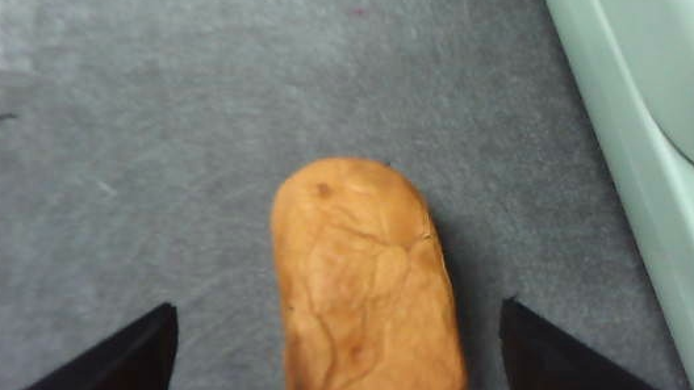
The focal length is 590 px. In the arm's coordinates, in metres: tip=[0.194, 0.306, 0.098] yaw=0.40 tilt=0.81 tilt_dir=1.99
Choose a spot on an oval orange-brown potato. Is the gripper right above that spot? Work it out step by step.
Oval orange-brown potato: pixel (372, 357)
Going straight down, the gripper lands at: (342, 343)
Offset right in the picture ≈ 0.007 m
Offset up in the picture ≈ -0.004 m
Picture right, in the arm's axes = (cos(yaw), sin(yaw)) = (cos(0.40), sin(0.40)) = (0.921, 0.389)
Picture up, in the arm's axes = (-sin(yaw), cos(yaw)) = (-0.389, 0.921)
Move = offset right × picture right + offset up × picture up = 0.007 × (0.921, 0.389) + (-0.004) × (-0.389, 0.921) = (0.008, -0.001) m
New position = tip + move = (0.194, 0.306) + (0.008, -0.001) = (0.202, 0.305) m
Length of the move = √(0.008² + (-0.001)²) = 0.008 m
Lined up (within 0.02 m)? 0.008 < 0.02, so yes
